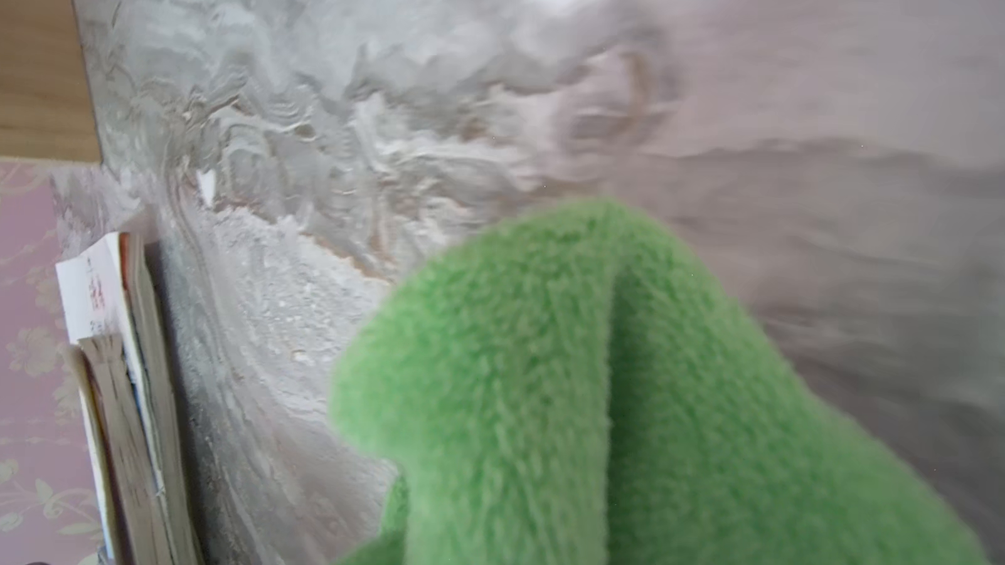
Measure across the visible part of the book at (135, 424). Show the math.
Physical span ≈ 5.4 cm
Endpoints: (87, 433), (178, 418)
Span in the image = √((178 − 87)² + (433 − 418)²) = 92 px
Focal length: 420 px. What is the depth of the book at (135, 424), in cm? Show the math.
Depth = focal length × physical span / span in the image = 420 × 5.4 / 92 = 24.7 cm
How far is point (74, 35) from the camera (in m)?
0.31
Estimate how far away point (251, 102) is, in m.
0.18
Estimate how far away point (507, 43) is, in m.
0.11
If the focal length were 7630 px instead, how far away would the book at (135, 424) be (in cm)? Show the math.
Depth = focal length × physical span / span in the image = 7630 × 5.4 / 92 = 447.8 cm
